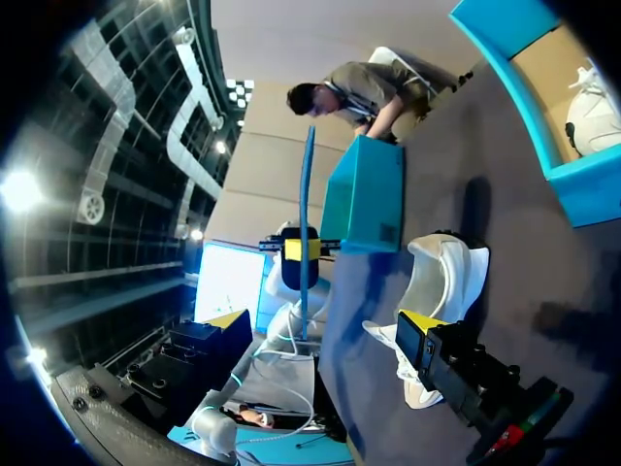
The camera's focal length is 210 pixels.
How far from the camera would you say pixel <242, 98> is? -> 163.1 inches
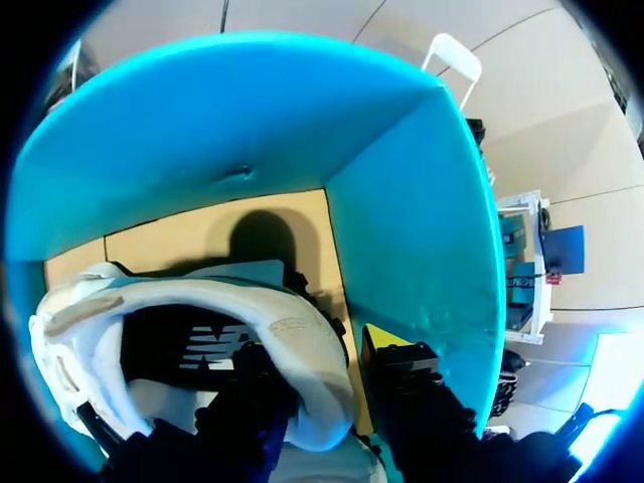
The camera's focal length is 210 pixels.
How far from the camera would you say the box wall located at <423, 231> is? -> 3.6 inches
